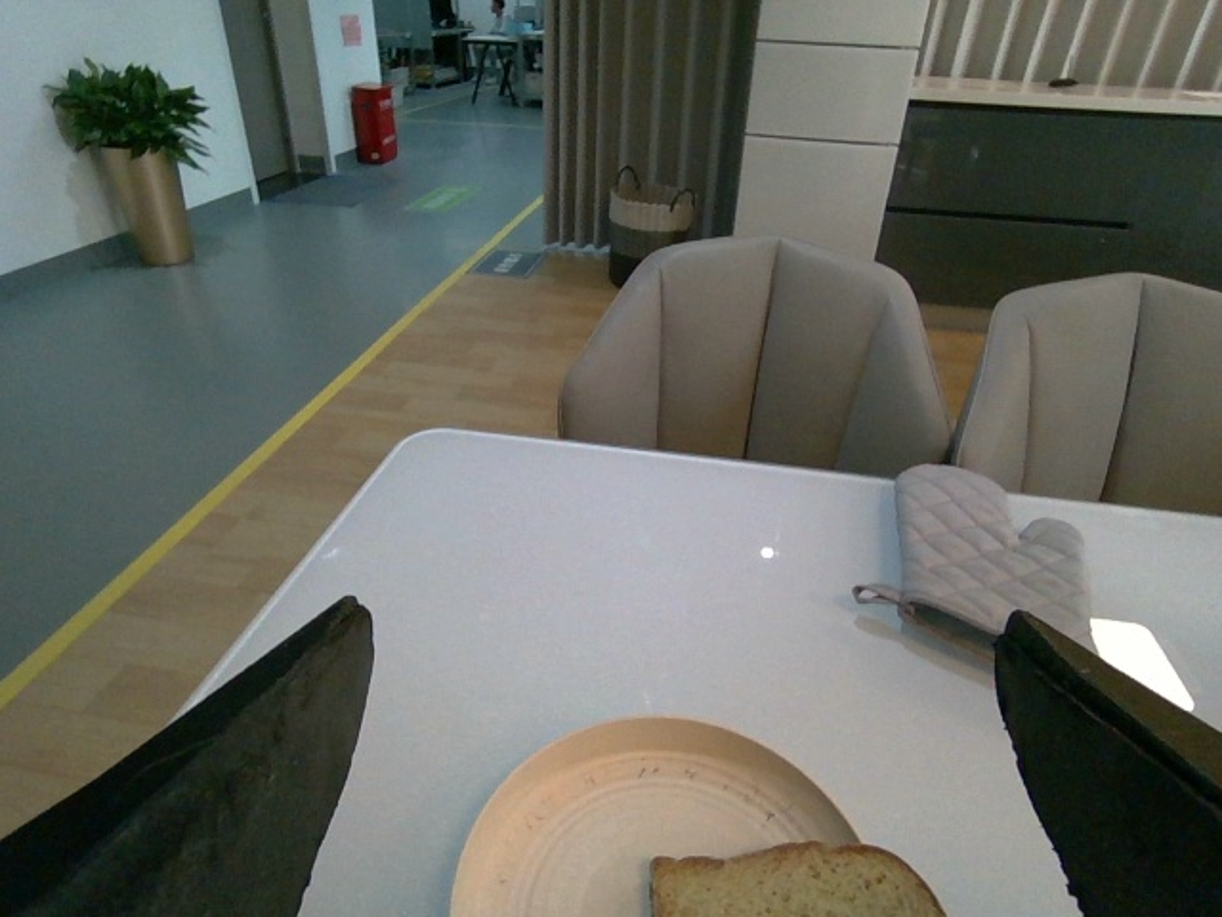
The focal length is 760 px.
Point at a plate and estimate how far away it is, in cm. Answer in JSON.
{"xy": [621, 793], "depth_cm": 45.8}
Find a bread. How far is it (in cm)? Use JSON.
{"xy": [791, 879], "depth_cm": 38.2}
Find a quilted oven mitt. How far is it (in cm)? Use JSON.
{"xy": [974, 572], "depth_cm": 61.9}
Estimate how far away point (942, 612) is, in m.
0.590
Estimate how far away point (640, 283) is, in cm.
89.4
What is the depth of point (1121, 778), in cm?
7.8
